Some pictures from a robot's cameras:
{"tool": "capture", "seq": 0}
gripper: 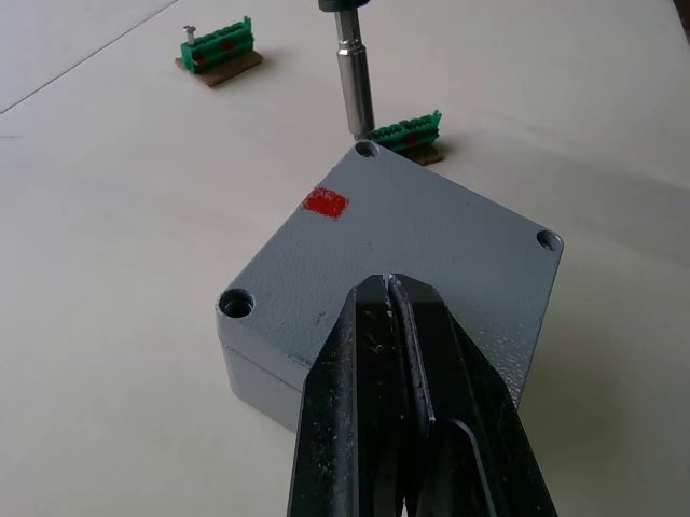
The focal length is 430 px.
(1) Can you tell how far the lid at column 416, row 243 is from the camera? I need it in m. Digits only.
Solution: 0.119
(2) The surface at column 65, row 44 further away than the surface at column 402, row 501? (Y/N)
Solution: Y
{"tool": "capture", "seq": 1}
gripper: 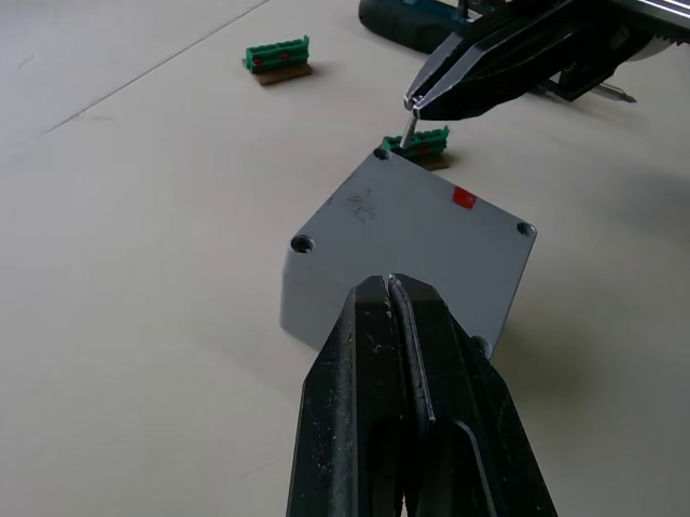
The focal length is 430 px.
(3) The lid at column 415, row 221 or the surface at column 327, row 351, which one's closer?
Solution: surface at column 327, row 351
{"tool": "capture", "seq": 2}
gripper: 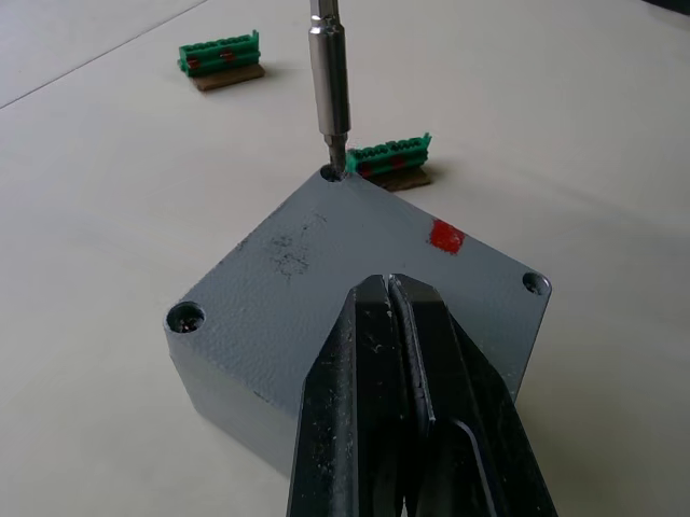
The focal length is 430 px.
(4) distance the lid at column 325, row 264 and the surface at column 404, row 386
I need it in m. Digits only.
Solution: 0.053
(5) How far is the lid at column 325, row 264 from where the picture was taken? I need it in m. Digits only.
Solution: 0.111
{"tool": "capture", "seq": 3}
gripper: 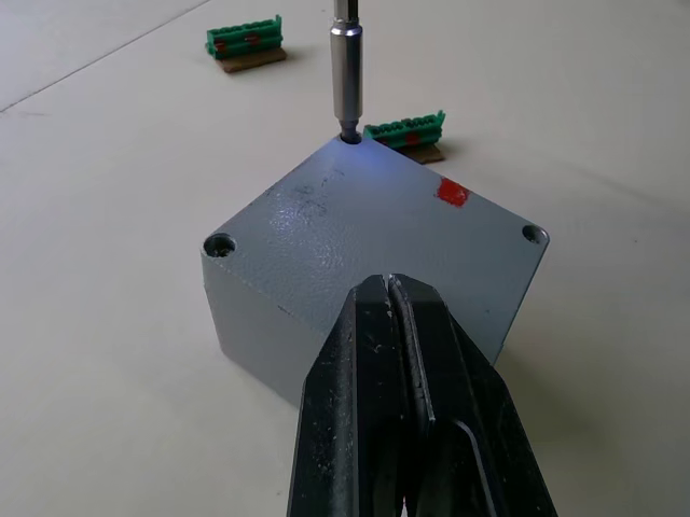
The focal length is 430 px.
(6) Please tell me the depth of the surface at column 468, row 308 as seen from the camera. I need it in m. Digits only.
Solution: 0.106
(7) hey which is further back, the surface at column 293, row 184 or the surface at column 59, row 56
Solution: surface at column 59, row 56
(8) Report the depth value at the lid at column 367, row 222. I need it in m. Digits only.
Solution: 0.121
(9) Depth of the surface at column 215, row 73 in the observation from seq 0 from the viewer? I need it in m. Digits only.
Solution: 0.230
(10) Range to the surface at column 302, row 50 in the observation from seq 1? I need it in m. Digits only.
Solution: 0.293
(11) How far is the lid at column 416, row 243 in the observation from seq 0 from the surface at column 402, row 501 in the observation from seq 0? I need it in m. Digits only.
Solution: 0.070
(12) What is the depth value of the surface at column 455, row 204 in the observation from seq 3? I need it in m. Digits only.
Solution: 0.130
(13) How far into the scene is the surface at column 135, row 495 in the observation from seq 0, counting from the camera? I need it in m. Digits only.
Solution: 0.114
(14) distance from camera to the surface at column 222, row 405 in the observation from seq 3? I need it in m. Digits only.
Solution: 0.135
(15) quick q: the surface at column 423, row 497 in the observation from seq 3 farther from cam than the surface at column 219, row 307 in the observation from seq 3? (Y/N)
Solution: N
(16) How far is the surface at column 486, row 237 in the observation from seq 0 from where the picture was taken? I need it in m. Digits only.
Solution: 0.124
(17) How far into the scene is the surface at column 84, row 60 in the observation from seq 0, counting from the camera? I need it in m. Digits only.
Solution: 0.218
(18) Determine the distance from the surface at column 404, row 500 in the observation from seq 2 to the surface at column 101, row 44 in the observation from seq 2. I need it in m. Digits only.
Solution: 0.275
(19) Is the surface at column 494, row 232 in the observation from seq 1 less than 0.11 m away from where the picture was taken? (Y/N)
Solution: N
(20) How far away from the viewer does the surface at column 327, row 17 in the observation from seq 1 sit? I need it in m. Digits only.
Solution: 0.352
